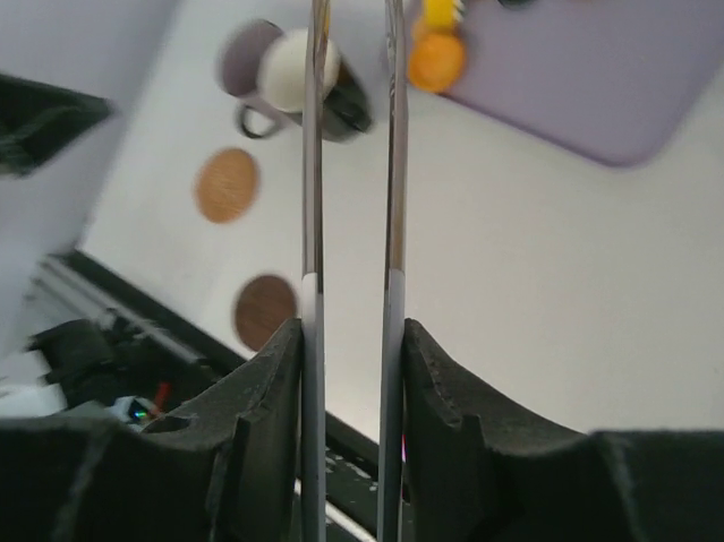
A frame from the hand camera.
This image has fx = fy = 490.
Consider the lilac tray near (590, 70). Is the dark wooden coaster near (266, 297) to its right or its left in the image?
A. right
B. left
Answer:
B.
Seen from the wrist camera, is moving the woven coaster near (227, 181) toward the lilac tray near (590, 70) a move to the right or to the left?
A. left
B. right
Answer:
B.
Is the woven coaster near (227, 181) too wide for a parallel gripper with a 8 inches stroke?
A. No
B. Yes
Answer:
A.
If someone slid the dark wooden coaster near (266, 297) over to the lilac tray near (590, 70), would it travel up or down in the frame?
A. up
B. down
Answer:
A.
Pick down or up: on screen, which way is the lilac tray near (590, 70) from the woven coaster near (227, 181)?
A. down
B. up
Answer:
B.
